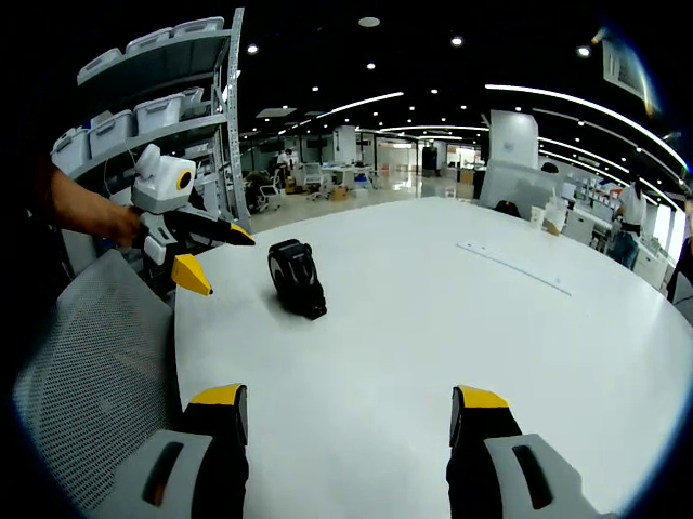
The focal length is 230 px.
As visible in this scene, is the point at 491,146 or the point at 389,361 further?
the point at 491,146

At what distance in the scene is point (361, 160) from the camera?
467.3cm

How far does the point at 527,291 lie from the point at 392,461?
1.154 feet

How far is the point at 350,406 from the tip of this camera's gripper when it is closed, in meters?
0.07

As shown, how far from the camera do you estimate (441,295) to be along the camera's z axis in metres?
0.32

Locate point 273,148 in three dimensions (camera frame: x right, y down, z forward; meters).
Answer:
(-1.770, -2.958, 4.560)

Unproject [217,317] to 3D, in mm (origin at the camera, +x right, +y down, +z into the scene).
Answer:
(-187, 60, 283)

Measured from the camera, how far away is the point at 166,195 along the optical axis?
0.18m

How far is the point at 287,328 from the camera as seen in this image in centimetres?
26.5

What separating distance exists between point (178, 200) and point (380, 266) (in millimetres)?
330

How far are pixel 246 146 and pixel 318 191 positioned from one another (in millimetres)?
2230

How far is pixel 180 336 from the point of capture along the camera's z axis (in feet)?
0.80

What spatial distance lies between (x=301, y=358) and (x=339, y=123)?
5.73 m

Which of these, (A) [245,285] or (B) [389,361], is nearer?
(B) [389,361]

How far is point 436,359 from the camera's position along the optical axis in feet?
0.70

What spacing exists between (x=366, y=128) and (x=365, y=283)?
5509 millimetres

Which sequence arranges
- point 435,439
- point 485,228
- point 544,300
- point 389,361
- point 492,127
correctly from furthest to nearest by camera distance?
point 492,127
point 485,228
point 544,300
point 389,361
point 435,439

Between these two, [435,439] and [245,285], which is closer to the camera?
[435,439]

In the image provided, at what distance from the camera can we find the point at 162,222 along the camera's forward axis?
0.605ft

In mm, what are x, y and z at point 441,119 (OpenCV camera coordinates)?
(2181, -3701, 4198)

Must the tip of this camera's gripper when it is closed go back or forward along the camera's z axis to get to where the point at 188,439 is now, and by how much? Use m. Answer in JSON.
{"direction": "back", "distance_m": 0.074}

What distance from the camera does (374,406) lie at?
17.4cm

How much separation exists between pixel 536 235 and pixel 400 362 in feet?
2.43

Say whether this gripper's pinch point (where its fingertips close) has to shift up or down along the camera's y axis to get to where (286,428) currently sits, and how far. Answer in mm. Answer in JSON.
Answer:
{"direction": "down", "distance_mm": 64}

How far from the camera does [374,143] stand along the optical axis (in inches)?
180.19

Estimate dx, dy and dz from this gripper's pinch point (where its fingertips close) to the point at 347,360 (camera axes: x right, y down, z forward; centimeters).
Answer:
(-0.6, 2.5, 9.5)

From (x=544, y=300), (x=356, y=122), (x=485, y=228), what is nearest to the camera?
(x=544, y=300)
